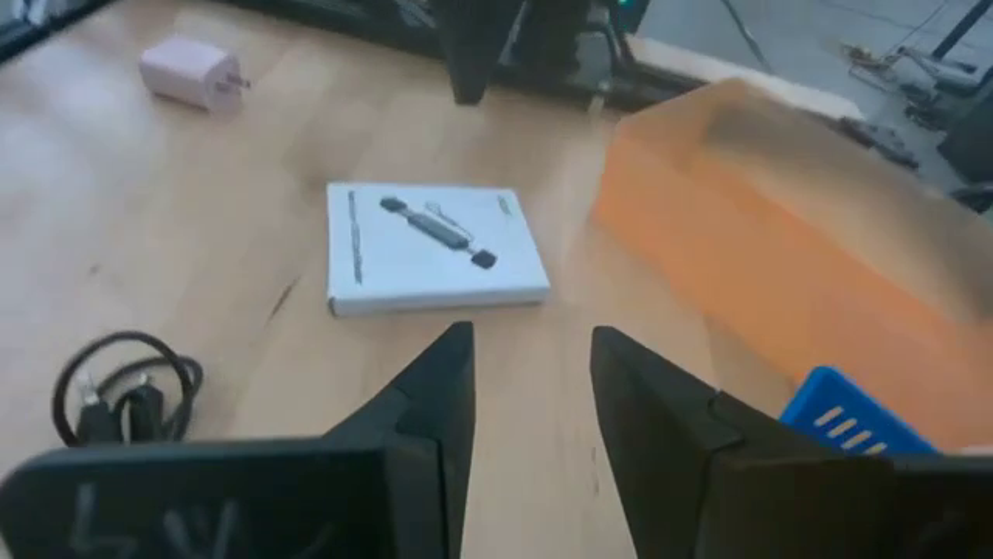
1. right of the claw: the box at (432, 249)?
No
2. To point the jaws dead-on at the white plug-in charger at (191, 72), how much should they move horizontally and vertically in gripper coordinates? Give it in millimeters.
202 to the left, then 66 up
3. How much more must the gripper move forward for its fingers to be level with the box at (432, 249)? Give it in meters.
0.167
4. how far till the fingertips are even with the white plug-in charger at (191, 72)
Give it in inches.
9.7
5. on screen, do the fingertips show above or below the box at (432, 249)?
Below
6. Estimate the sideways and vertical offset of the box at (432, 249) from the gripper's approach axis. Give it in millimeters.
45 to the left, then 26 down
